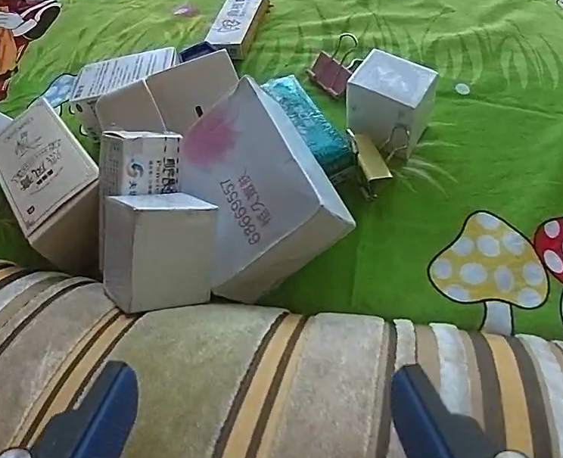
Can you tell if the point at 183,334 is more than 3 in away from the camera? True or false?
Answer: true
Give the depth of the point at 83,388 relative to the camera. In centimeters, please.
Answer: 14.3 cm
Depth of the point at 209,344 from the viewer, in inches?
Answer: 6.4 in
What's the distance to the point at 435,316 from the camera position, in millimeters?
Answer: 212 mm
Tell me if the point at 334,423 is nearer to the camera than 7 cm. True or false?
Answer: false
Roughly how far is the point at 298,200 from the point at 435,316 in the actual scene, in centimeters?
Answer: 8.8 cm
